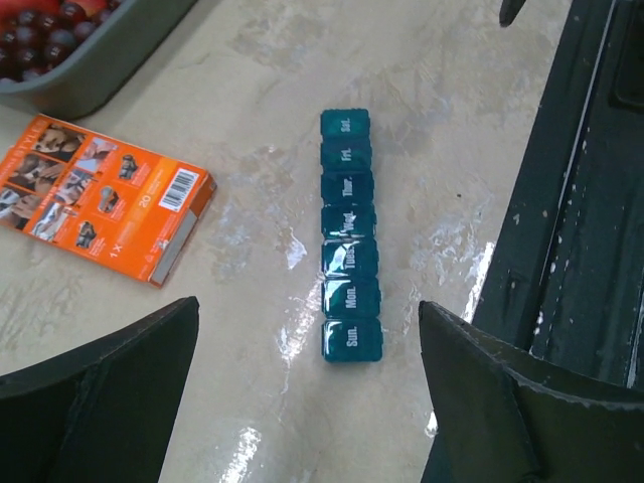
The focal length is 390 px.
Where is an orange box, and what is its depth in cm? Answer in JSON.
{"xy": [122, 205], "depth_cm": 30.3}
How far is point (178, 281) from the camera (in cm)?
30.4
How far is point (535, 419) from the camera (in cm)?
6.6
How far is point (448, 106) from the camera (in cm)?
34.5
